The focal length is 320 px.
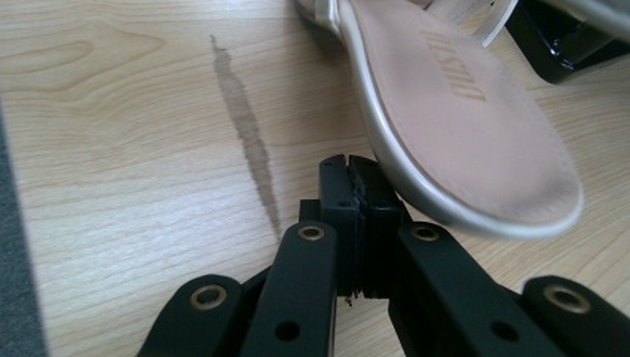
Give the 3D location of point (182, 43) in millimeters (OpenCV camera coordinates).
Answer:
(-54, -55, 131)

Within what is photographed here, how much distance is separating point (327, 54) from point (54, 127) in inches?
4.34

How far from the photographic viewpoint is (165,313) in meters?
0.054

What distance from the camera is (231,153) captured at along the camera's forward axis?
0.120 metres

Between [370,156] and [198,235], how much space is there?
0.075 meters

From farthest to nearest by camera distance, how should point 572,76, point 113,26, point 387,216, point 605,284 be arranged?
point 572,76 → point 605,284 → point 113,26 → point 387,216

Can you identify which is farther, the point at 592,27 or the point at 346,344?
the point at 592,27

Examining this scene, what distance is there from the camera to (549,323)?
0.170 feet

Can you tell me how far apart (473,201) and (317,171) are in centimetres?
6.2

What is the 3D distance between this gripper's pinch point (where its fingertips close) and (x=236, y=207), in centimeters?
3.7

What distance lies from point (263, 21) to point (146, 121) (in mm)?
70

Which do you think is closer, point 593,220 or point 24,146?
point 24,146

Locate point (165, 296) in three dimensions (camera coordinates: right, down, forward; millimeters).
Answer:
(-46, 36, 99)

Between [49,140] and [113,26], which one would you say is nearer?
[49,140]

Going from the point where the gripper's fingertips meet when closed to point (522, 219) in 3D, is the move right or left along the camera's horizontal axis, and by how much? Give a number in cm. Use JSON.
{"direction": "right", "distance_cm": 4.2}

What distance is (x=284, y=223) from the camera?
0.117 m

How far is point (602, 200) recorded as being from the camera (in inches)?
6.65

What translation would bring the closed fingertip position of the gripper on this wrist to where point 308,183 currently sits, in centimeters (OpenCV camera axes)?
(-1.2, -0.6, 1.2)

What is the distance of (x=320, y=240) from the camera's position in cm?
7.1

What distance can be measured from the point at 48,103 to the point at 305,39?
103mm

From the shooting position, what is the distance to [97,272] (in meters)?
0.096

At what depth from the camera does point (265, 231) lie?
114mm

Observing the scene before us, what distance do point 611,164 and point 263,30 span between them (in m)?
0.202

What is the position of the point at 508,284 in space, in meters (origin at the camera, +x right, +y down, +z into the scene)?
(0.082, 0.045, 0.135)

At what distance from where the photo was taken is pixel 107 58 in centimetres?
12.0

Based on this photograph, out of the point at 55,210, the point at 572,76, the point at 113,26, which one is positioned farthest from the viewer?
the point at 572,76

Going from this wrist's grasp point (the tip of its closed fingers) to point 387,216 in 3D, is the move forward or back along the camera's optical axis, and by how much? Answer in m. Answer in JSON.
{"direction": "back", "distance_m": 0.035}
